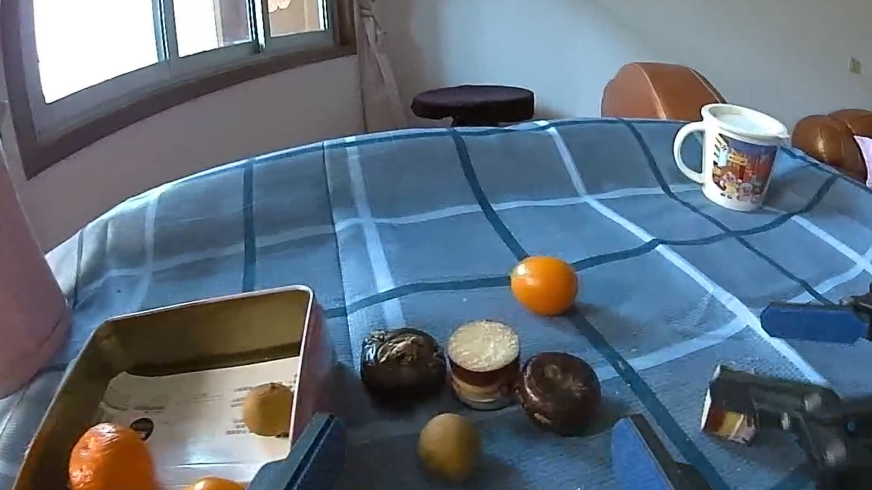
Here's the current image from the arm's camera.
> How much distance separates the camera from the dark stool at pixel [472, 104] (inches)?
75.5 in.
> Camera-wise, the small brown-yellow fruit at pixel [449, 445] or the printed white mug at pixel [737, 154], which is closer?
The small brown-yellow fruit.
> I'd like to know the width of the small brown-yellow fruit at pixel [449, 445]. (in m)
0.026 m.
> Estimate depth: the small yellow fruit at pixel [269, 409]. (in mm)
179 mm.
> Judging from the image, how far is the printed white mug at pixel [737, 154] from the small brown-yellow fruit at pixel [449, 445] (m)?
0.393 m.
